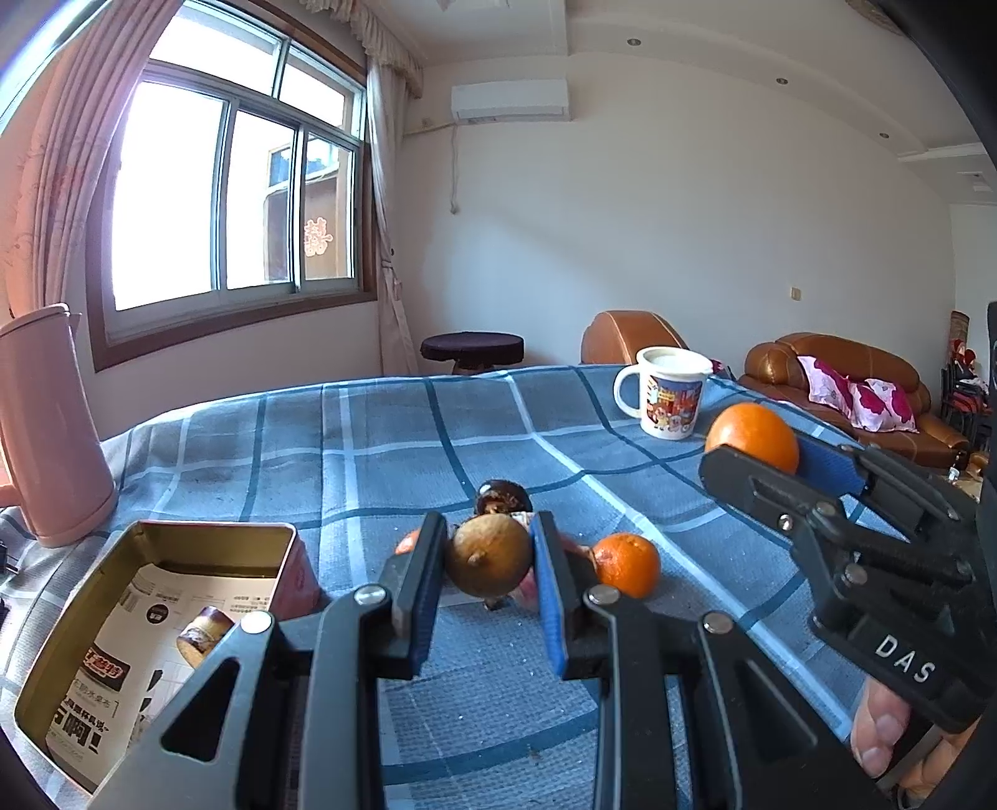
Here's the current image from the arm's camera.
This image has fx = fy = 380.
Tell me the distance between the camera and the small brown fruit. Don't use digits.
one hundred two millimetres
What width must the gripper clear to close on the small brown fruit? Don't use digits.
twenty-five millimetres
